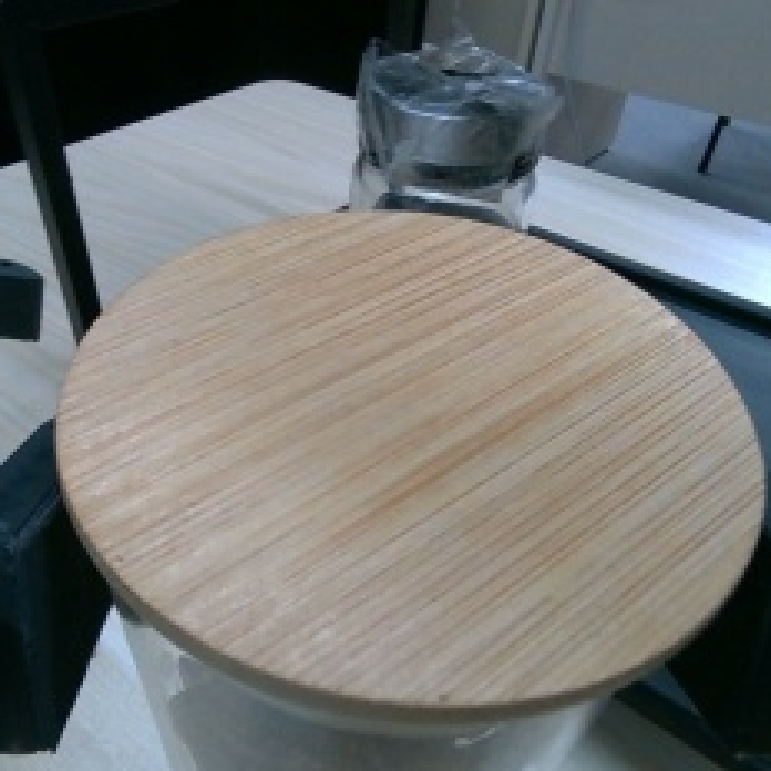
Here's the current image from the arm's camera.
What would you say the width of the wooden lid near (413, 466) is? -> 5.6 centimeters
